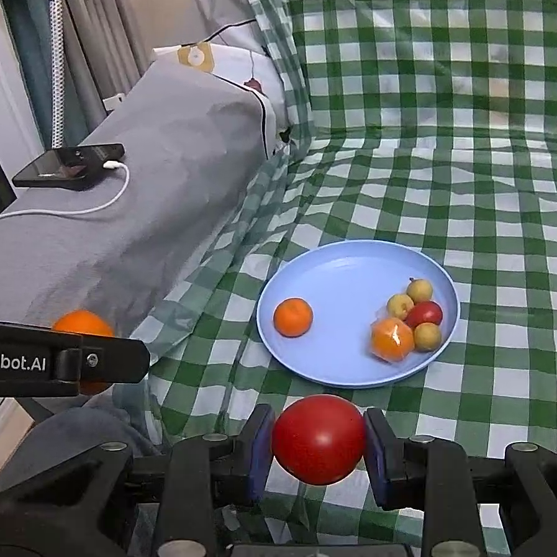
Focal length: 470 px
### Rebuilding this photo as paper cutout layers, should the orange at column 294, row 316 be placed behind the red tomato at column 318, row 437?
yes

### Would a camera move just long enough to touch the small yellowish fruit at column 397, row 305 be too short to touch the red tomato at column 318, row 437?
no

